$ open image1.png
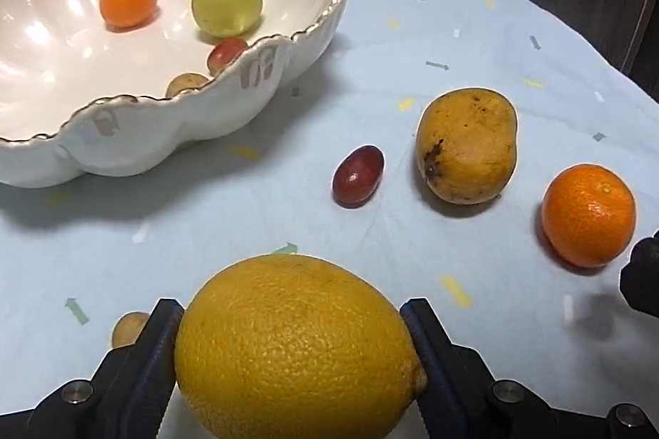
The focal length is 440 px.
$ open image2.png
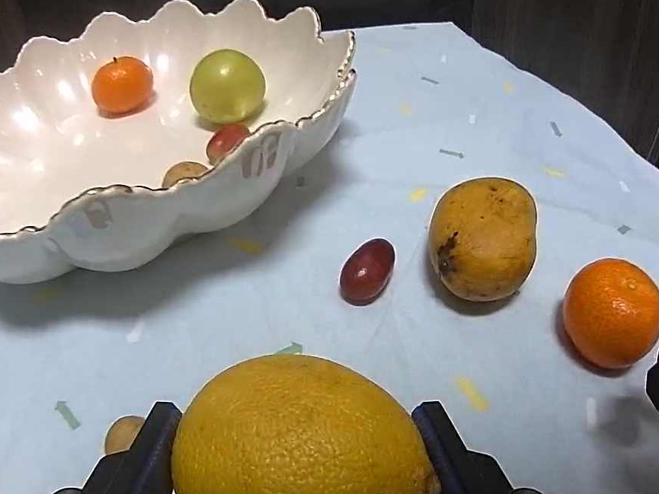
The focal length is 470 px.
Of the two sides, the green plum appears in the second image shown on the left.
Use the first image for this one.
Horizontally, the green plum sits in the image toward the left.
